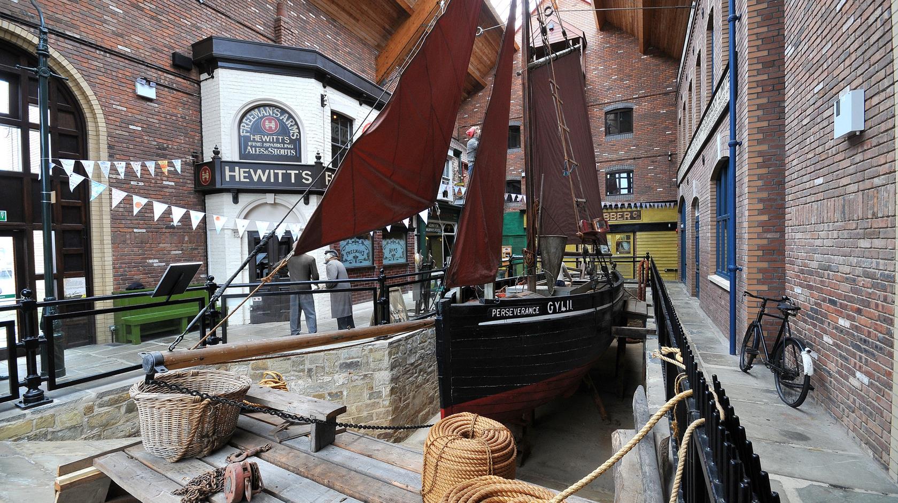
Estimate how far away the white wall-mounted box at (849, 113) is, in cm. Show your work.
Edge pixels: (847, 87), (847, 136)
True size ≈ 36.3 cm
Size in pixels = 136 − 87 = 49 px
Focal length ≈ 420 px
Distance = focal length × true size ÷ size in pixels = 420 × 36.3 ÷ 49 = 311.1 cm
